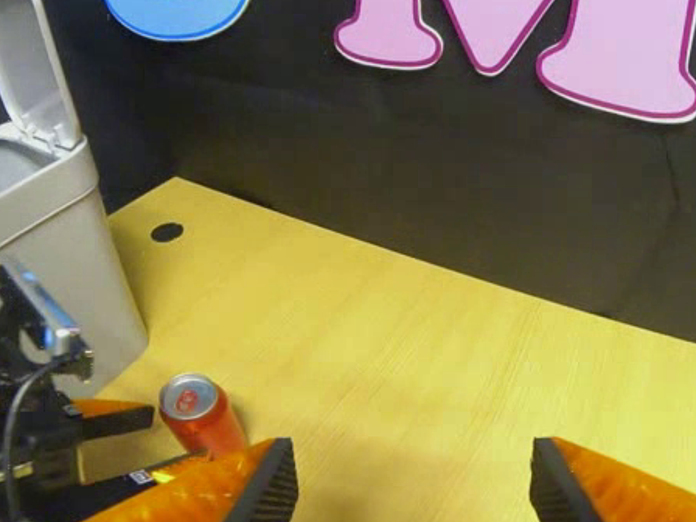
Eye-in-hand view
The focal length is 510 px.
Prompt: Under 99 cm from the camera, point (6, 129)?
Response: Yep

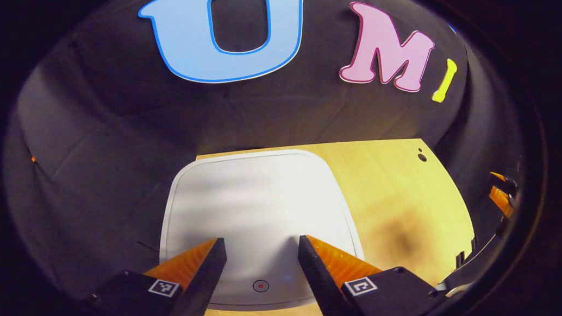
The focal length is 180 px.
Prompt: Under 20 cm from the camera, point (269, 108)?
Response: Nope

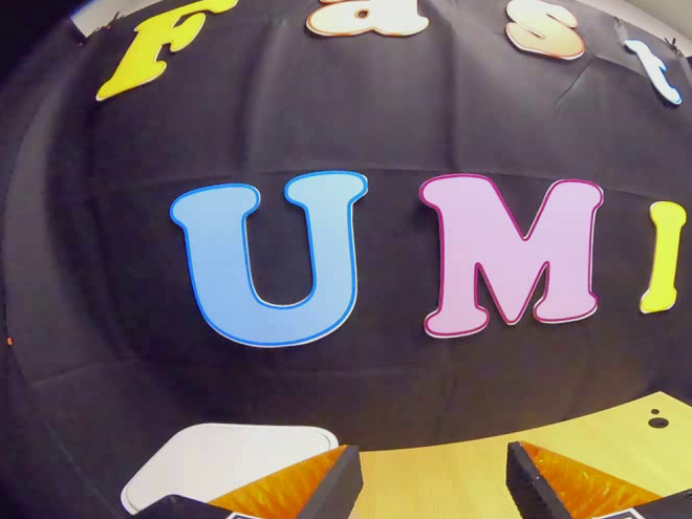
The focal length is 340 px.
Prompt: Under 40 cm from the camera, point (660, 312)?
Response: Nope

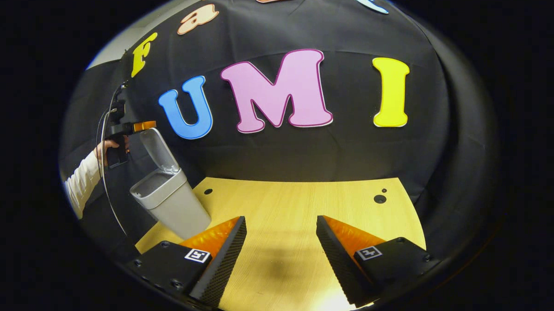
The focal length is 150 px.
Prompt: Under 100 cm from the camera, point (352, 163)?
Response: Yep

